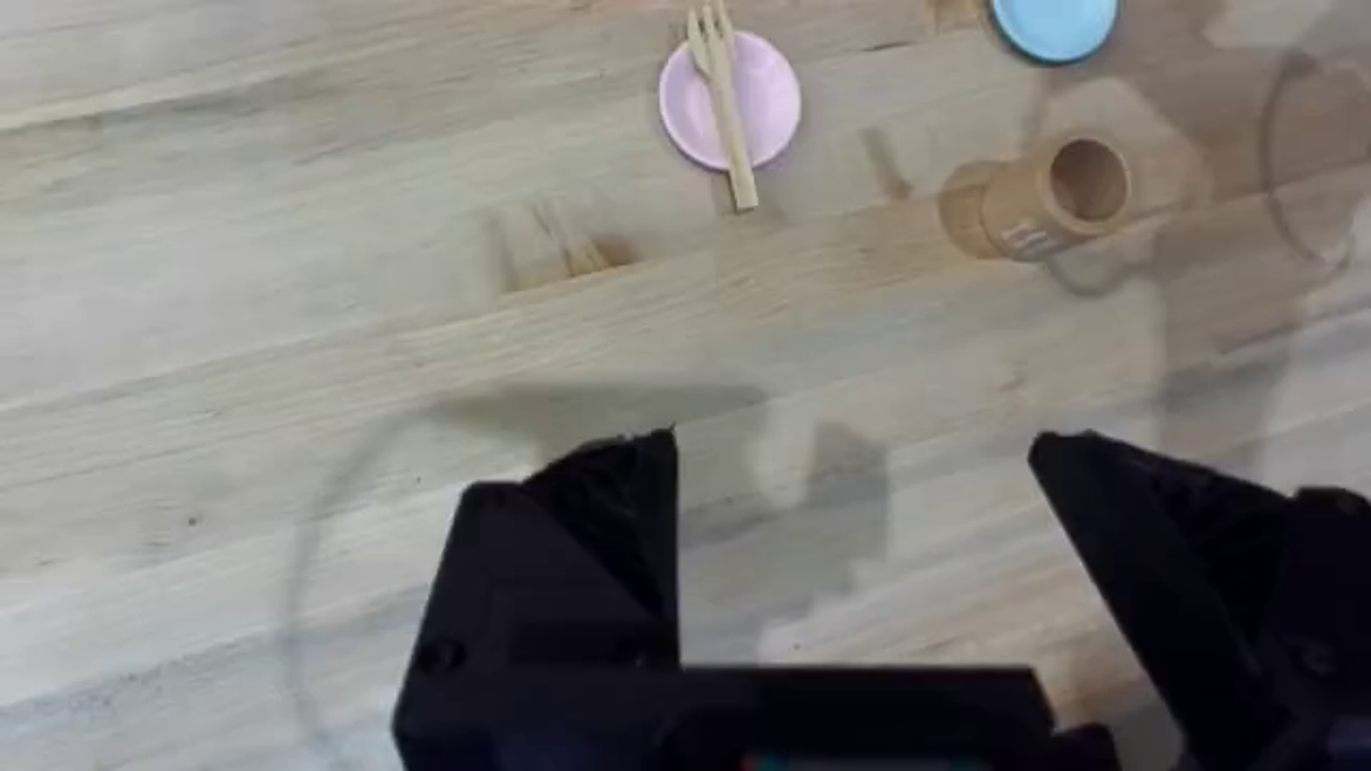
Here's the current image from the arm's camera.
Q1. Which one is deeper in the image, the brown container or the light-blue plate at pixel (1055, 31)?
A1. light-blue plate

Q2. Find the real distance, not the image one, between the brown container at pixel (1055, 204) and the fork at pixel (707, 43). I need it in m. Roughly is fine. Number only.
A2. 0.20

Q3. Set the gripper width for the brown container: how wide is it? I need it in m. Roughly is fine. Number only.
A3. 0.05

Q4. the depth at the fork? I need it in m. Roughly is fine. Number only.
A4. 0.43

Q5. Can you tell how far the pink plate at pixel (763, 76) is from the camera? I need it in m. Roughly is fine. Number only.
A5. 0.44

